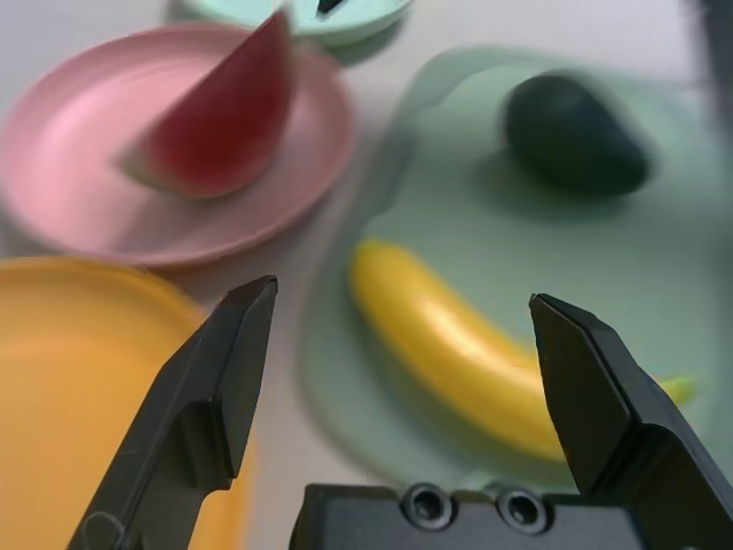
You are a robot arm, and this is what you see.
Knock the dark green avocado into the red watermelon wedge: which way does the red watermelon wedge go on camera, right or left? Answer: Left
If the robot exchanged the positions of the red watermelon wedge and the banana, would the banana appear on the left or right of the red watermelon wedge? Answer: Left
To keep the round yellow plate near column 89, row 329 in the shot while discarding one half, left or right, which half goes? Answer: Right
